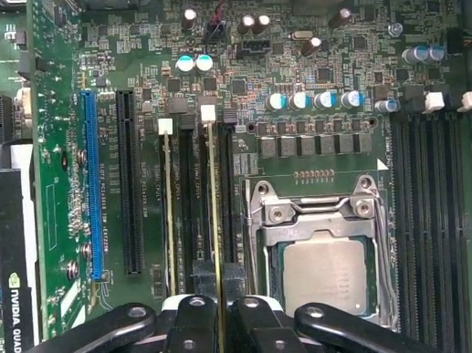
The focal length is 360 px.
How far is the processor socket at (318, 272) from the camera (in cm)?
19.1
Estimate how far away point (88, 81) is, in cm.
18.2
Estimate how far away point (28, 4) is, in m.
0.111
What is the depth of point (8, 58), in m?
0.179
